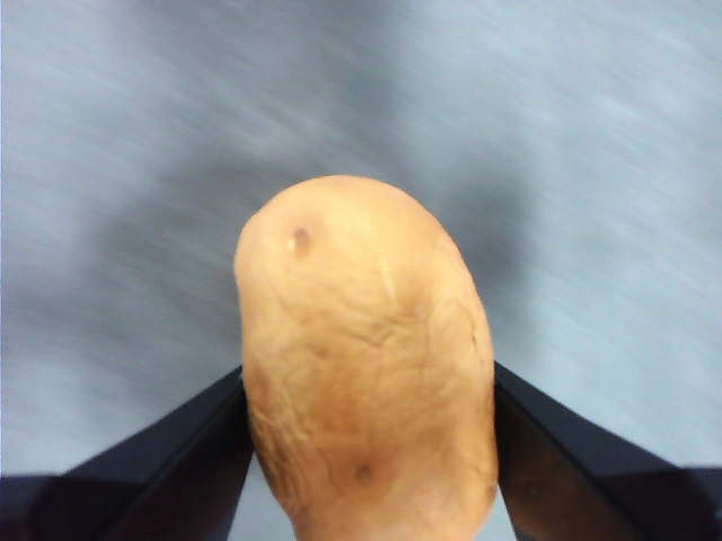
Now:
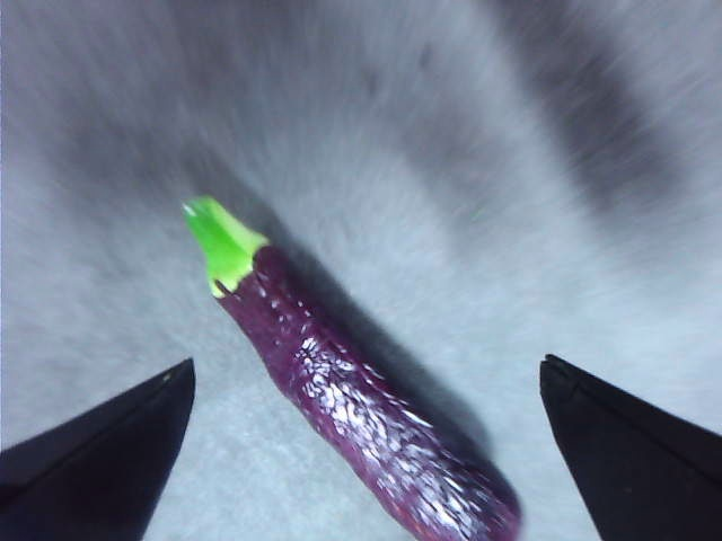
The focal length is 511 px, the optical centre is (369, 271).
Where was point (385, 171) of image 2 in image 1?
out of view
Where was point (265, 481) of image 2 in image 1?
on the gripper
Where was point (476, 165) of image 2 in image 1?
out of view
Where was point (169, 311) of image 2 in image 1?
out of view
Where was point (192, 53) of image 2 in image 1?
out of view
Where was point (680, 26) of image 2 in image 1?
out of view
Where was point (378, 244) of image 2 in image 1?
out of view
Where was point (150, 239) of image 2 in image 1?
out of view
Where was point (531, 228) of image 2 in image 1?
out of view
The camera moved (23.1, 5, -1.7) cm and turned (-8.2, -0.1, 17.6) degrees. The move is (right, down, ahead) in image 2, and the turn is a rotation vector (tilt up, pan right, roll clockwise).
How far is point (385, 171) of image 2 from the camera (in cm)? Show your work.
Same point in image 1: out of view, so can't triangulate
Depth ≈ 21.3 cm
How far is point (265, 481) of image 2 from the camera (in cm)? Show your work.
Same point in image 1: it moves with the camera, so can't triangulate
Depth ≈ 9.1 cm
